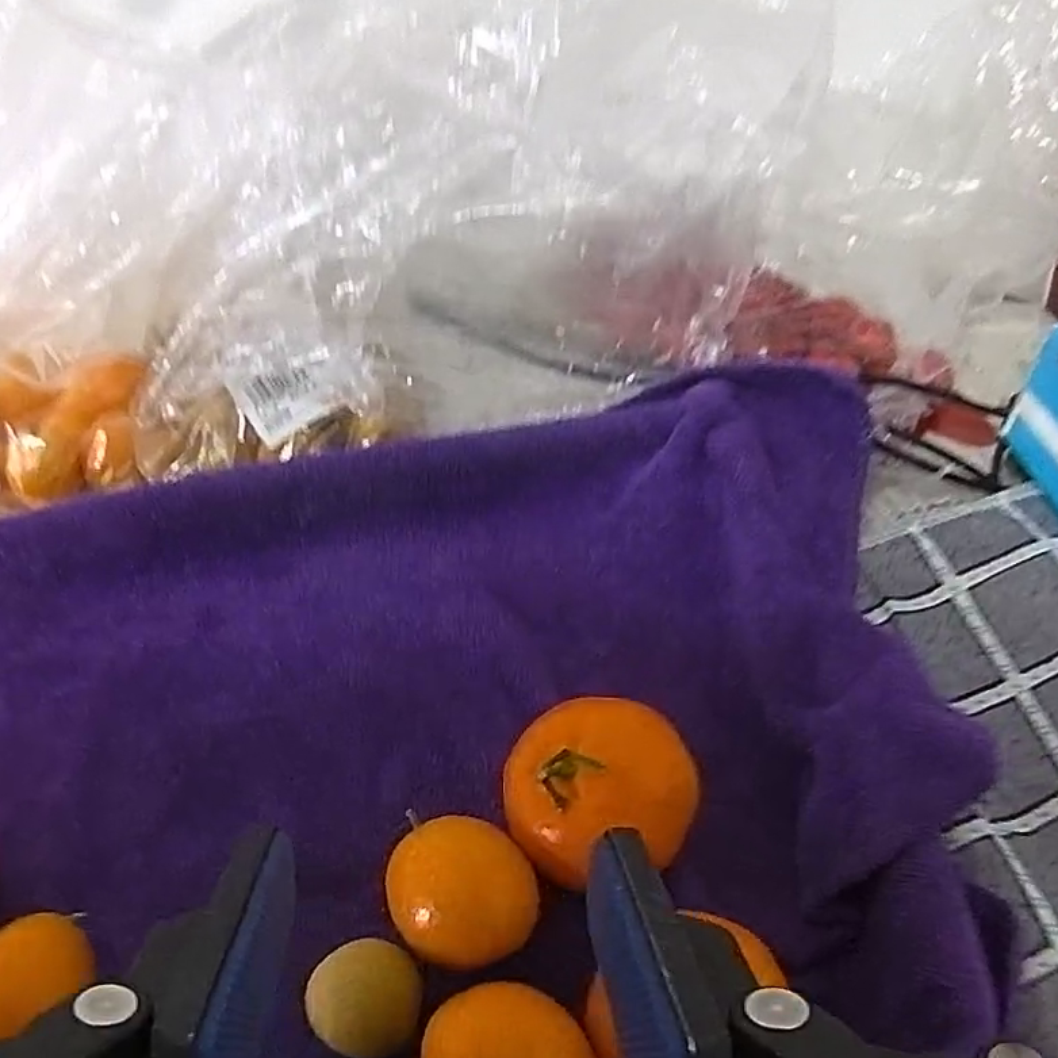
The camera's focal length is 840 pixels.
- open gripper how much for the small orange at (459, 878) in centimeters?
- About 3.0 cm
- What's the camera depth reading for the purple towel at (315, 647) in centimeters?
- About 24.0 cm
